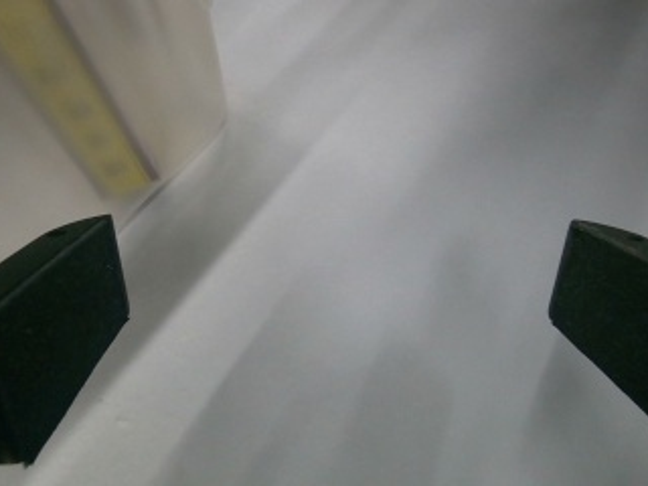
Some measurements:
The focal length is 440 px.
Q: Depth reading at point column 13, row 49?
A: Approximately 9.5 cm.
Q: Tell me the depth offset from point column 290, row 460 to point column 420, row 163.
A: My estimate is 5.1 cm.
Q: Check the photo: how much farther is point column 401, row 108 than point column 401, row 292?
A: 4.3 cm farther.
Q: Which of the two, point column 270, row 221 or point column 225, row 371, is further from the camera?
A: It's point column 270, row 221.
Q: What's the 3D distance point column 225, row 371 to point column 420, row 163?
A: They're about 10.1 cm apart.
Q: Please determine how far apart point column 270, row 221 and point column 401, row 292 are.
A: ~5.2 cm
